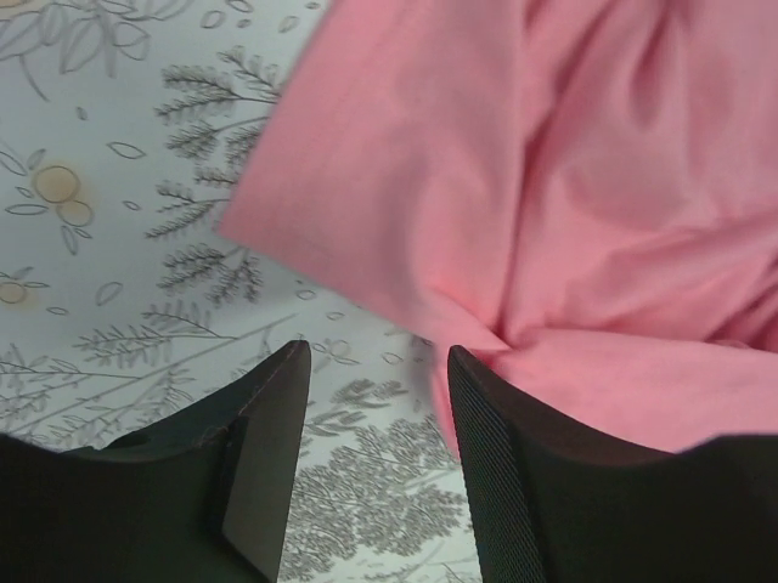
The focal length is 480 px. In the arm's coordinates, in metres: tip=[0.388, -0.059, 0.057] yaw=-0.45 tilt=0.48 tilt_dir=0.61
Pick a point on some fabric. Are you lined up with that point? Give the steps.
Fabric: pixel (536, 182)
Spot straight below the gripper: (353, 304)
Offset right in the picture ≈ 0.061 m
Offset up in the picture ≈ 0.046 m
Picture right, in the arm's axes = (cos(yaw), sin(yaw)) = (cos(-0.45), sin(-0.45)) = (0.900, -0.435)
Picture up, in the arm's axes = (-sin(yaw), cos(yaw)) = (0.435, 0.900)
Move = offset right × picture right + offset up × picture up = 0.061 × (0.900, -0.435) + 0.046 × (0.435, 0.900) = (0.075, 0.015) m
Goal = tip + move = (0.388, -0.059) + (0.075, 0.015) = (0.463, -0.044) m
Distance to move = √(0.075² + 0.015²) = 0.076 m
Lined up (within 0.02 m)? 0.076 ≥ 0.02, so no
